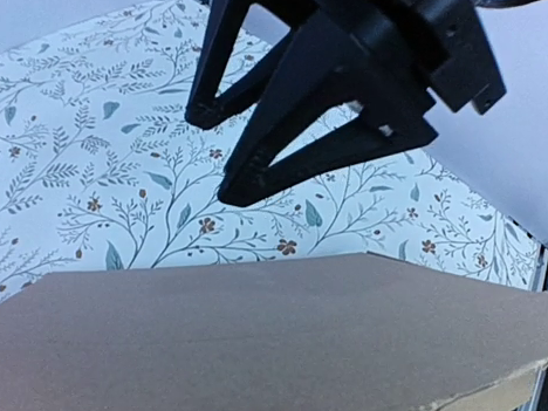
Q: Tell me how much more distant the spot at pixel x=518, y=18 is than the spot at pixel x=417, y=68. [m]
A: 0.300
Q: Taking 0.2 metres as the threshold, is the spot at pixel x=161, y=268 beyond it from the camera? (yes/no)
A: Yes.
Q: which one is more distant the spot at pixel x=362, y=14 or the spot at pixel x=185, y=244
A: spot at pixel x=185, y=244
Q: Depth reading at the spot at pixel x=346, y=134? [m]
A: 0.139
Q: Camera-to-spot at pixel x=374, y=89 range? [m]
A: 0.100
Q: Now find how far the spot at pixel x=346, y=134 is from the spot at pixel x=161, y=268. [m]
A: 0.217
